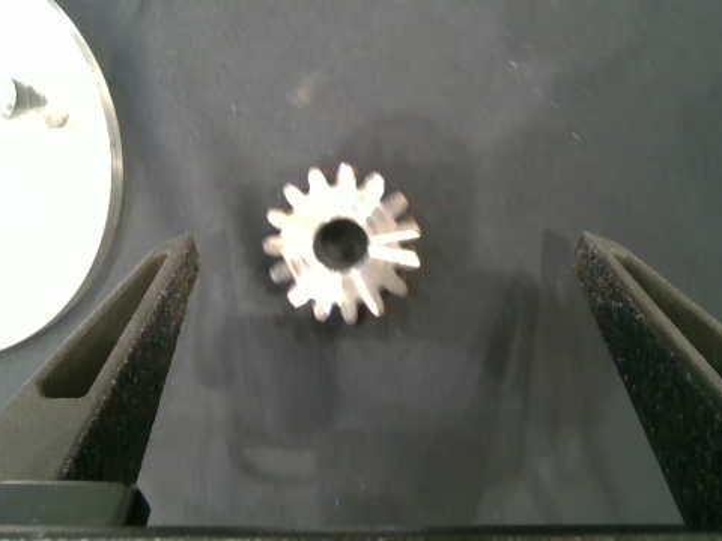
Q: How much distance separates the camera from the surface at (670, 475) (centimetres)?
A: 9.1 centimeters
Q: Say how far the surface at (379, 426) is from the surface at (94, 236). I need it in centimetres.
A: 11.4 centimeters
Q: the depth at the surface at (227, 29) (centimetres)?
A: 14.7 centimeters
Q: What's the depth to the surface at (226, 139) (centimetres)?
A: 15.3 centimeters
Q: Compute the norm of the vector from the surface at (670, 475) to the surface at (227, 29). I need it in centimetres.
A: 15.8 centimeters
